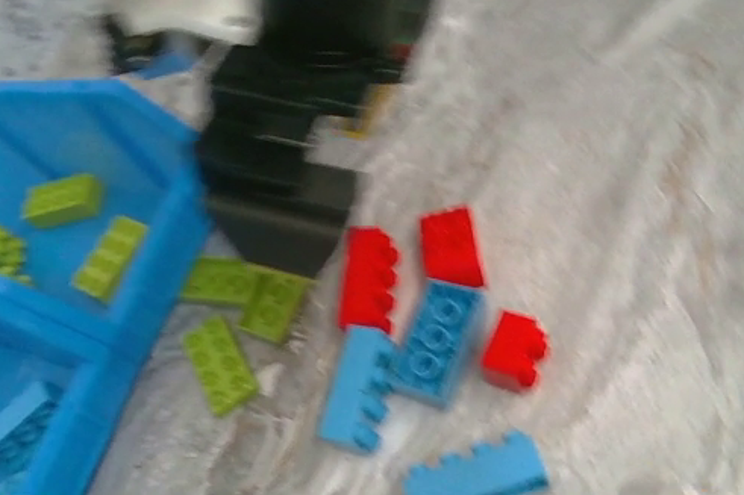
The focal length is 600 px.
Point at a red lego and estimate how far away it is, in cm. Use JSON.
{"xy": [450, 253], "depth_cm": 34.1}
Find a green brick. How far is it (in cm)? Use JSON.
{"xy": [228, 382], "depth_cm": 36.4}
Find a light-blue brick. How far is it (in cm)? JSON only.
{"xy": [356, 409], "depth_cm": 30.5}
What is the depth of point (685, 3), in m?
0.38
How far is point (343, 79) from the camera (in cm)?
21.6
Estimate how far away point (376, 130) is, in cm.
42.8
